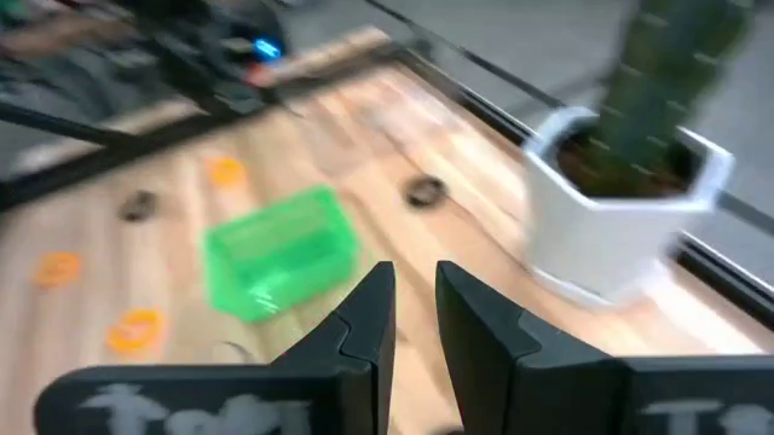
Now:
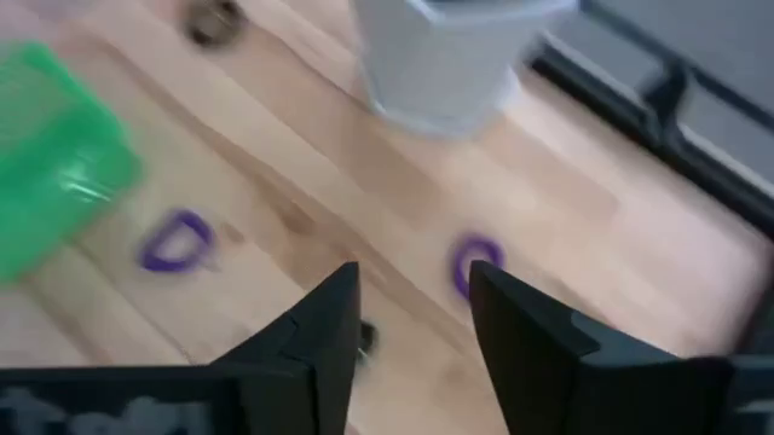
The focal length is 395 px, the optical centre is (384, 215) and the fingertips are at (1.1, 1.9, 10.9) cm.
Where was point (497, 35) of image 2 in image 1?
[639, 227]
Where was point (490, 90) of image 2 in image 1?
[634, 271]
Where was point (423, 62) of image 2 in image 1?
[578, 239]
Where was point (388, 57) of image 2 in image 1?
[552, 233]
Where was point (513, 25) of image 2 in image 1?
[653, 220]
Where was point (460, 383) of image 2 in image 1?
out of view
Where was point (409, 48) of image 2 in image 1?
[568, 228]
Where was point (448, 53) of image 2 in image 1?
[599, 237]
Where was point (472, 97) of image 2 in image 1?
[618, 273]
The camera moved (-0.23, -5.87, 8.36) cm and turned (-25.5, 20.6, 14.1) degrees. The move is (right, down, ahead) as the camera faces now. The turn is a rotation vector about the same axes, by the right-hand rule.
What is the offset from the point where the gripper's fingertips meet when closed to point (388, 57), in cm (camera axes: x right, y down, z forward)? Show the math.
In image 1: (552, 233)
Lens distortion: small
With the camera's turn undone = (552, 233) rotated by (25.5, -20.6, -14.1) degrees = (385, 28)
Disparity in y = 28 − 57 = -29 px
Pixels from centre = 28 − 215 = -187 px
Depth = (focal length × move down − pixels from centre × move ahead) / disparity = (395 × (-5.87) − (-187) × 8.36) / (-29) = (-2318.65 − (-1563.32)) / (-29) = -755.33 / (-29) = 26.0 cm
Right of the camera = (x − centre x) × depth / focal length = (388 − 384) × 26.0 / 395 = 0.3 cm
Down from the camera = (y − centre y) × depth / focal length = (57 − 215) × 26.0 / 395 = -10.4 cm
From the fingertips = (right, down, depth) − fingertips = (0.3, -10.4, 26.0) − (1.1, 1.9, 10.9) = (-0.8, -12.3, 15.1) cm
Between the fingers? no
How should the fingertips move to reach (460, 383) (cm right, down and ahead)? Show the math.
In image 1: out of view, so can't triangulate
Depth by eye ≈ 27.8 cm
Right of the camera = (x − centre x) × depth / focal length = (460 − 384) × 27.8 / 395 = 5.3 cm
Down from the camera = (y − centre y) × depth / focal length = (383 − 215) × 27.8 / 395 = 11.8 cm
From the fingertips = (right, down, depth) − fingertips = (5.3, 11.8, 27.8) − (1.1, 1.9, 10.9) = (4.2, 9.9, 16.9) cm
Between the fingers? no
